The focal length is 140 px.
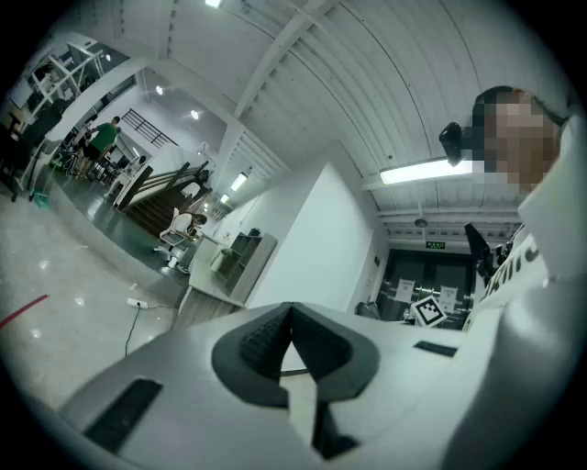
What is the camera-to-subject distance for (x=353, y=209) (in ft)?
5.93

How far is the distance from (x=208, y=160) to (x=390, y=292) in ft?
28.50

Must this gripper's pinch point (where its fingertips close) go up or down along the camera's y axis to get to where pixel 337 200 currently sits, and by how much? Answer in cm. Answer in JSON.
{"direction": "up", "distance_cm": 46.1}

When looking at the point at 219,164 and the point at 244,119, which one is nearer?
the point at 244,119

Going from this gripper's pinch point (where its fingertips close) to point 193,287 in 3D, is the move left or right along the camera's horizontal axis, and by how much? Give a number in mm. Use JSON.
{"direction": "left", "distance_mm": 717}

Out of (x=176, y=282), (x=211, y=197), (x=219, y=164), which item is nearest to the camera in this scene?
(x=176, y=282)

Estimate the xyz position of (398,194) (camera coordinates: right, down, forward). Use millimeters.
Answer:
(1722, -660, 1879)

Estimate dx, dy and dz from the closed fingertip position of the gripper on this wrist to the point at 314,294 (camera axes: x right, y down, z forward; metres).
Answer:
(0.220, 0.572, 1.266)

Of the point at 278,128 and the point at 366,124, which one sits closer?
the point at 366,124

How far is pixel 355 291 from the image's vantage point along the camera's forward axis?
1.96 meters

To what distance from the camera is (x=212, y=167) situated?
6130mm

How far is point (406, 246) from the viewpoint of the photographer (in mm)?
2643

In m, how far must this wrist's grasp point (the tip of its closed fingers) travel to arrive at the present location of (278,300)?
1.15

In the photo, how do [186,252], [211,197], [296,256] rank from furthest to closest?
[211,197], [186,252], [296,256]

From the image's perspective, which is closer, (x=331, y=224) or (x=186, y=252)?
(x=331, y=224)

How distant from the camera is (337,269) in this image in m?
1.60

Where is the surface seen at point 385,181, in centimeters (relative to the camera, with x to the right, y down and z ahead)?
(108.0, -62.0, 136.8)

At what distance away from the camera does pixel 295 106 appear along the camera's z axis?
1418 millimetres

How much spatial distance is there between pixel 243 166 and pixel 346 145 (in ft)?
8.26

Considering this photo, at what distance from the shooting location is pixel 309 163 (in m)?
1.85

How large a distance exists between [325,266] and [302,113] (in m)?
1.98

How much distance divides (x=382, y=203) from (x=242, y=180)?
117.94 inches

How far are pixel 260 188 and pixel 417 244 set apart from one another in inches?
156.87

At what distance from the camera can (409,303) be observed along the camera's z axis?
6.908 ft

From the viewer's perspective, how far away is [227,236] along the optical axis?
2.73 m

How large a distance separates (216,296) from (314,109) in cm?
222.9

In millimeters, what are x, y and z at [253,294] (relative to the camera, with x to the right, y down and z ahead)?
(-310, 477, 1037)
